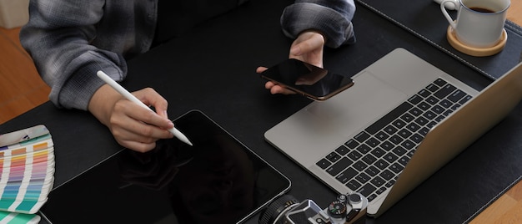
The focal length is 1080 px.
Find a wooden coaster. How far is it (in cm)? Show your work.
Position in the image: (475, 49)
Endpoints: (448, 41), (503, 48)
Size in pixels = sqrt((503 - 448)^2 + (48 - 41)^2) = 55 px
Physical size: about 8.8 cm
Distance = focal length * physical size / size in pixels = 1080 * 8.8 / 55 = 172.8 cm
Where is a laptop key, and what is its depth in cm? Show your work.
Position in the image: (388, 118)
Endpoints: (368, 132), (409, 104)
Size in pixels = sqrt((409 - 368)^2 + (132 - 104)^2) = 50 px
Physical size: about 7.4 cm
Distance = focal length * physical size / size in pixels = 1080 * 7.4 / 50 = 159.8 cm
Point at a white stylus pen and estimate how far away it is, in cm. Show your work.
Position in the image: (138, 102)
Endpoints: (97, 71), (192, 145)
Size in pixels = sqrt((192 - 97)^2 + (145 - 71)^2) = 120 px
Physical size: about 16.9 cm
Distance = focal length * physical size / size in pixels = 1080 * 16.9 / 120 = 152.1 cm
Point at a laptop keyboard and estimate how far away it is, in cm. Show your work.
Position in the image: (391, 140)
Endpoints: (341, 182), (454, 87)
Size in pixels = sqrt((454 - 341)^2 + (182 - 87)^2) = 148 px
Physical size: about 21.2 cm
Distance = focal length * physical size / size in pixels = 1080 * 21.2 / 148 = 154.7 cm
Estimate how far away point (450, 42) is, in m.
1.727
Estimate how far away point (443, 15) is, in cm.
180.0
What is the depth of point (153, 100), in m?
1.575
